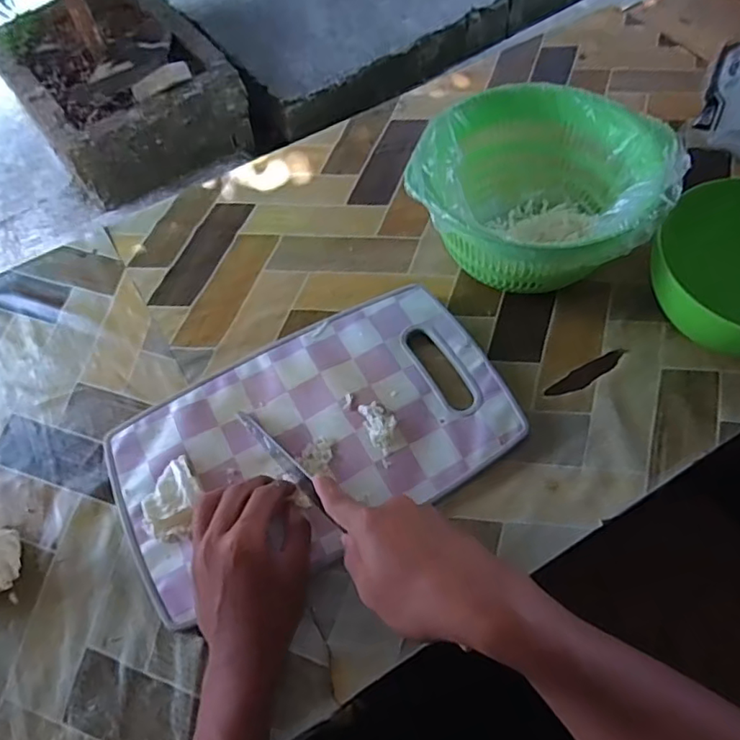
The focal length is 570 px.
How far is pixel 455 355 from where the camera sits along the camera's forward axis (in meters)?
0.558

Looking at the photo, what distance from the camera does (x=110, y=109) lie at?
6.764 ft

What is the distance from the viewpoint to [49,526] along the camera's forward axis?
509 millimetres

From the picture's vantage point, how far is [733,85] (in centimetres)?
68.0

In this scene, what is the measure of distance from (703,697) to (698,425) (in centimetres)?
25.5

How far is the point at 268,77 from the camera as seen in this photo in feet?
7.625

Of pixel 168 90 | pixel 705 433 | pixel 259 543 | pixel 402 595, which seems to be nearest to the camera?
pixel 402 595

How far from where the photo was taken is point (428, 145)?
54.8cm

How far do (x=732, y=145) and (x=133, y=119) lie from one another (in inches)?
74.69

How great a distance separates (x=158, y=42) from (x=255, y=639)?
2339 mm

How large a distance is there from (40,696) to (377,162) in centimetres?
64.8

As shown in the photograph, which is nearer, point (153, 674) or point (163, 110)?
point (153, 674)

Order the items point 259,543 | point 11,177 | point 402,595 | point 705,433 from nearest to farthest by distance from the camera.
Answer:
point 402,595
point 259,543
point 705,433
point 11,177

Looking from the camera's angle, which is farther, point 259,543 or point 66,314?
point 66,314

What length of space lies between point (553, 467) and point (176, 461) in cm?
33.4

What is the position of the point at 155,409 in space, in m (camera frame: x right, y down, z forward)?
(-0.207, 0.038, 0.553)

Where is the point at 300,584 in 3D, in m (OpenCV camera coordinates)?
(-0.052, 0.163, 0.428)

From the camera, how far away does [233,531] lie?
1.371 feet

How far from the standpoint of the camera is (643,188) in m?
0.509

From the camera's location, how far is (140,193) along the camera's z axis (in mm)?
2129

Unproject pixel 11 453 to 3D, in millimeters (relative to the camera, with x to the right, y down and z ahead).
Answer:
(-347, 81, 552)

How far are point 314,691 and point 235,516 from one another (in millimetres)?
145

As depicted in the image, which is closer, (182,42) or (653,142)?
(653,142)
